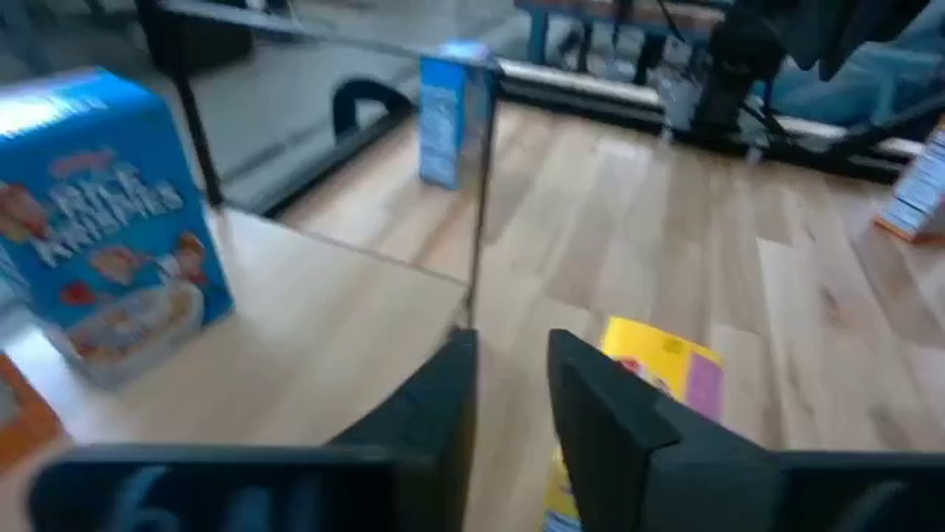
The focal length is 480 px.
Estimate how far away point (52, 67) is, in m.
2.926
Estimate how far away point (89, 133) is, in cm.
17.7
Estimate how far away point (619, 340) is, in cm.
17.1
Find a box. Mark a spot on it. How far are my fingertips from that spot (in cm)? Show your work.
Where the fingertips would meet: at (520, 354), depth ≈ 11.0 cm
Box: at (110, 265), depth ≈ 19.9 cm
Forward = object depth - fingertip depth = 19.9 - 11.0 = 8.9 cm
Right of the fingertips ≈ -16.4 cm
Down from the fingertips ≈ -2.1 cm
Straight-line distance = √(forward² + right² + down²) = √(8.9² + (-16.4)² + (-2.1)²) = 18.8 cm
